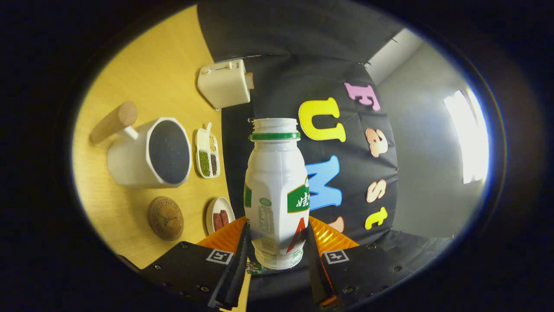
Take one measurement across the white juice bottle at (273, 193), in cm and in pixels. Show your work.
Physical size: about 4.9 cm
Edge pixels: (244, 193), (309, 193)
Apparent size = 309 - 244 = 65 px
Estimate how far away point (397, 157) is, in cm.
99.9
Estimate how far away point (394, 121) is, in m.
1.06
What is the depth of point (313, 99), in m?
0.91
